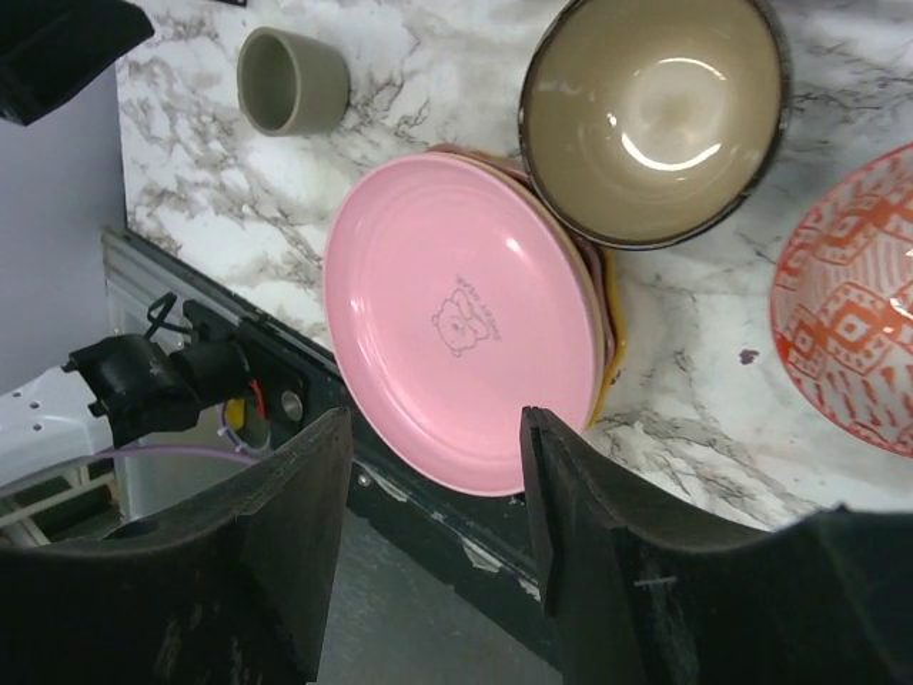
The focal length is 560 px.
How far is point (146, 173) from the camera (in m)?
0.593
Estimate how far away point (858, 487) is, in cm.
27.3
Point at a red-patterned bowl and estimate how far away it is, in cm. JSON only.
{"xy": [842, 293], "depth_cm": 24.0}
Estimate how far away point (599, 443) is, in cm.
35.3
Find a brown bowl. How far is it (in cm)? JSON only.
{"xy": [654, 100], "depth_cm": 26.9}
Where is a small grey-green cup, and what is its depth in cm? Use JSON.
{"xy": [277, 56], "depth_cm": 38.0}
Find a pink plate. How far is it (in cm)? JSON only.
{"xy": [461, 320], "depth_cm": 33.4}
